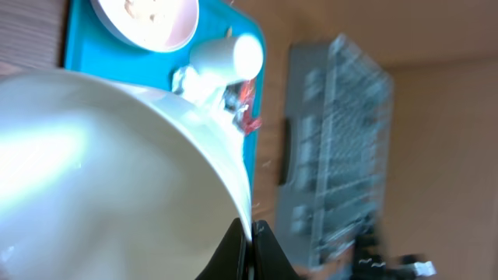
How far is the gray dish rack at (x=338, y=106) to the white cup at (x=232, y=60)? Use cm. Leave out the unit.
38.3

